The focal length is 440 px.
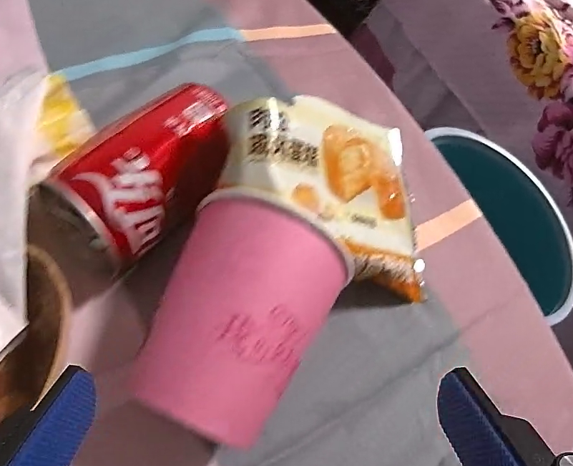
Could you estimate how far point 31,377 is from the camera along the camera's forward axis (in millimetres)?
155

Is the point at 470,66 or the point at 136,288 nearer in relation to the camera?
the point at 136,288

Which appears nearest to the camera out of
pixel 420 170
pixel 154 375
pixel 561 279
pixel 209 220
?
pixel 154 375

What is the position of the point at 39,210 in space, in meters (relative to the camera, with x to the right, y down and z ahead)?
(-0.115, -0.012, 0.183)

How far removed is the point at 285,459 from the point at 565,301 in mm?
345

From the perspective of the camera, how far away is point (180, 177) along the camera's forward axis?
0.189 meters

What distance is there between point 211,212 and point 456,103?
0.560m

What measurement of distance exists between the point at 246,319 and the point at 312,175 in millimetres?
83

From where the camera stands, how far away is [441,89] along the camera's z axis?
2.055ft

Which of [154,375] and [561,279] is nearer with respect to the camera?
[154,375]

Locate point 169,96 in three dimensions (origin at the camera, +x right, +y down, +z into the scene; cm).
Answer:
(-5.6, -6.6, 20.1)

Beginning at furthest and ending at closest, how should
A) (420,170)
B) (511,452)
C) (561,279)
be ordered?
(561,279), (420,170), (511,452)

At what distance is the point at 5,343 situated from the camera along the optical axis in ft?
0.430

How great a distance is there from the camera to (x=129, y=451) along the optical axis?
16.0 cm

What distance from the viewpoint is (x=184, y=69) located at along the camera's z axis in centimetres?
28.7

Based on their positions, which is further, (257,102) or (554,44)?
(554,44)

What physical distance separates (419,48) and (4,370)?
2.241 ft

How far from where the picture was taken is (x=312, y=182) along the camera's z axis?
20.0 centimetres

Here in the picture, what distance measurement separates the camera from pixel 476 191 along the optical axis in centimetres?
50.9

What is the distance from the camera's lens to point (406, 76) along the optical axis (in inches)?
26.66

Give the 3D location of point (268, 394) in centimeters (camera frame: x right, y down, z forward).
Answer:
(-0.6, 5.5, 14.5)

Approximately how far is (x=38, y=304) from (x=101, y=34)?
0.724 feet

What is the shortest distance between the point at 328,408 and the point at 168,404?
96 millimetres
